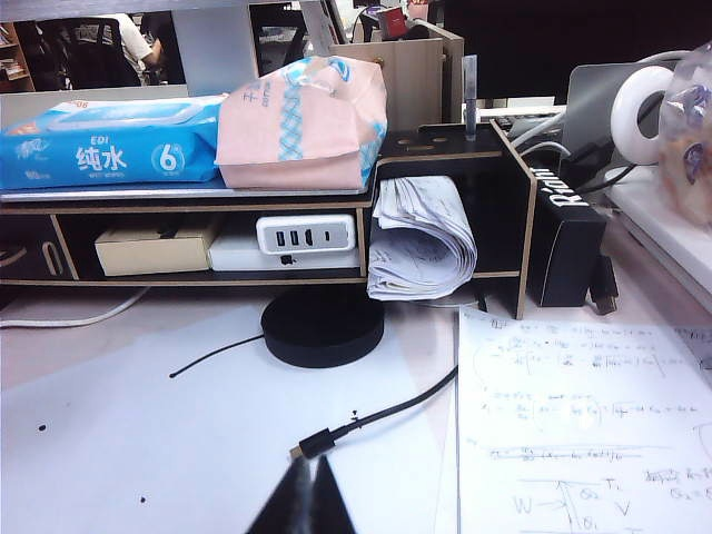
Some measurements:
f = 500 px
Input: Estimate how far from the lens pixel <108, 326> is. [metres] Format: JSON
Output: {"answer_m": 0.443}
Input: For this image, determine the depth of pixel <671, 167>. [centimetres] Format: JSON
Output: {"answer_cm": 44.4}
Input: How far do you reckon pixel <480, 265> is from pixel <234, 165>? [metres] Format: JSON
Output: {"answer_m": 0.207}
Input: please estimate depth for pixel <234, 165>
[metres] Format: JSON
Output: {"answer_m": 0.364}
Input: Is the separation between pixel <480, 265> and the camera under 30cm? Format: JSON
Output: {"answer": false}
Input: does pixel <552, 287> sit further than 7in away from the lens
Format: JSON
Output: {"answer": true}
